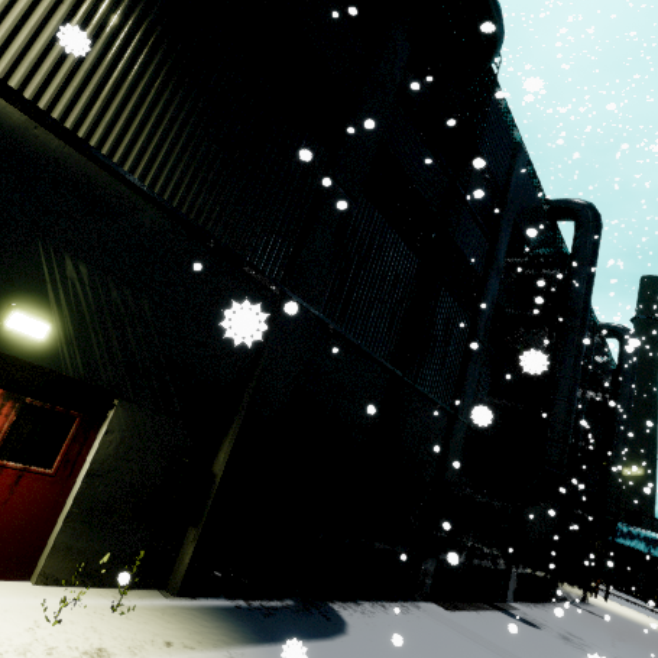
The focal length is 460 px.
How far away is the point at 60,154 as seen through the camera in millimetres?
5085

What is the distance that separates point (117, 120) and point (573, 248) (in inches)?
742

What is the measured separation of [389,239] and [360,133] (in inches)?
102

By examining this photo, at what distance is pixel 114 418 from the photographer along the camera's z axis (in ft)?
19.8

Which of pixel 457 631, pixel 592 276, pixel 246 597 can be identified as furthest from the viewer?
pixel 592 276

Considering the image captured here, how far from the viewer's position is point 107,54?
5360mm

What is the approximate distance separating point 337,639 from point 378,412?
453 cm

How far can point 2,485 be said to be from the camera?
519cm

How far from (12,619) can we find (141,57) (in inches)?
263

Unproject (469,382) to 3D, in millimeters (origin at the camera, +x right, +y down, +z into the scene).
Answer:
(4160, 1507, 14579)

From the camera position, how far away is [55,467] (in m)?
5.62

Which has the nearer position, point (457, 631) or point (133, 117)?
point (133, 117)

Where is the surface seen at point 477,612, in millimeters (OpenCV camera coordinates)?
(4246, 8135, 14724)

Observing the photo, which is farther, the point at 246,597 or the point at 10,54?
the point at 246,597

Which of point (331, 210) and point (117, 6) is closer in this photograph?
point (117, 6)

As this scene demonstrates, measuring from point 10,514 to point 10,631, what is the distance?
4.15 ft

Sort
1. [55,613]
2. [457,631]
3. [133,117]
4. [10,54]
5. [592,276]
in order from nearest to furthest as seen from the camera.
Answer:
[10,54], [55,613], [133,117], [457,631], [592,276]

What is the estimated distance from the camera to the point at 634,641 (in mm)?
21892

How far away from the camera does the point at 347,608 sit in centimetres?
984

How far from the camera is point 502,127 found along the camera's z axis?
15.7 m

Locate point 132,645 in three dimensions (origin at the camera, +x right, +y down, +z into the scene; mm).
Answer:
(-2156, 3396, 5181)

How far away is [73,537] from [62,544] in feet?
0.42

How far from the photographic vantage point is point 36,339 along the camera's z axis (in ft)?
16.6
